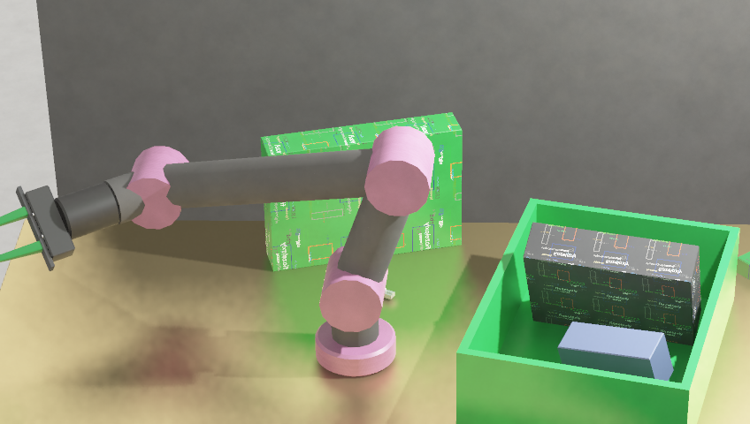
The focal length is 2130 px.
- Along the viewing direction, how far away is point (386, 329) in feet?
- 9.6 feet
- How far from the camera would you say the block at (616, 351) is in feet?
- 8.9 feet
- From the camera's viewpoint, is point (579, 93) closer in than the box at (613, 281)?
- no
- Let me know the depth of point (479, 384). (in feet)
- 9.0 feet
